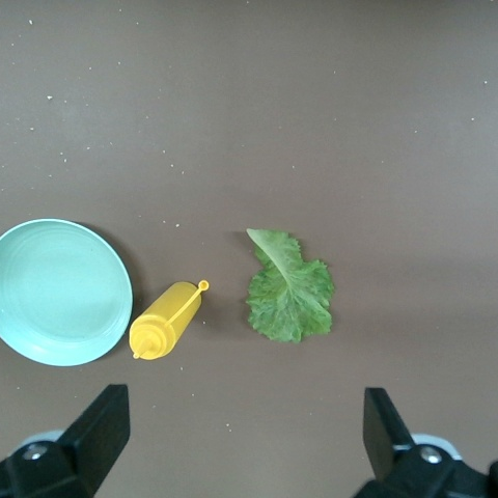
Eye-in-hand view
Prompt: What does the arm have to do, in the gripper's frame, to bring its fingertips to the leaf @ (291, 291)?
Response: right 3.3 cm, down 3.4 cm and forward 36.0 cm

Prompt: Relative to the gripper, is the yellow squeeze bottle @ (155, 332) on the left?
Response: yes

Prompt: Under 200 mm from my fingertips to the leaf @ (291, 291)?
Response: no

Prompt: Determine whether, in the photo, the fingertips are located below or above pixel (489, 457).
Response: above

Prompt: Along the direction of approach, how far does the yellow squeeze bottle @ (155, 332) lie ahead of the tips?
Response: 22.6 cm

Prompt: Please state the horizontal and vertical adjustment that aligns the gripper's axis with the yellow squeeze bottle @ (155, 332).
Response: left 10.6 cm and down 4.7 cm

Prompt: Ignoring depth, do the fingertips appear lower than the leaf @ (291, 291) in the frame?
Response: yes

